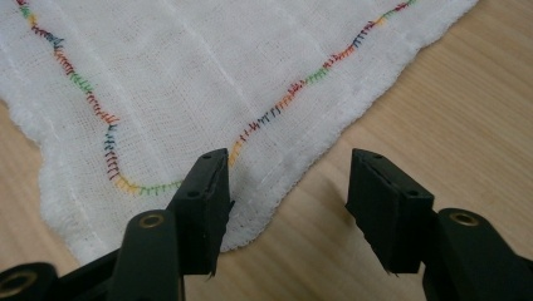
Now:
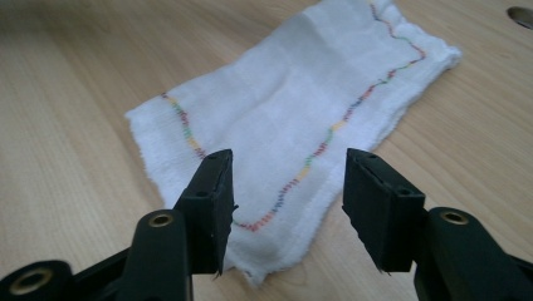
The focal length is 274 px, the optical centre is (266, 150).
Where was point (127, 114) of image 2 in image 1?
out of view
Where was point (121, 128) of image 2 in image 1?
out of view
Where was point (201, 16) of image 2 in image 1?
out of view
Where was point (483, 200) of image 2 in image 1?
hidden
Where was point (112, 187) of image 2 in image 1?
out of view
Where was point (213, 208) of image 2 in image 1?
on the gripper
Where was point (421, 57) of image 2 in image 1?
out of view
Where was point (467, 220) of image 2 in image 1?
on the gripper
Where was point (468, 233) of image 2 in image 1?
on the gripper
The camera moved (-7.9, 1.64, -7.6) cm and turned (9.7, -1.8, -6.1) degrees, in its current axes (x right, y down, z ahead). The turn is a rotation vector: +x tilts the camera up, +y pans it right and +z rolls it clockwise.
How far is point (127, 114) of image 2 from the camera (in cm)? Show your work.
In image 1: out of view, so can't triangulate
Depth by eye ≈ 19.6 cm
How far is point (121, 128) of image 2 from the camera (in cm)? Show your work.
In image 1: out of view, so can't triangulate
Depth by eye ≈ 19.0 cm
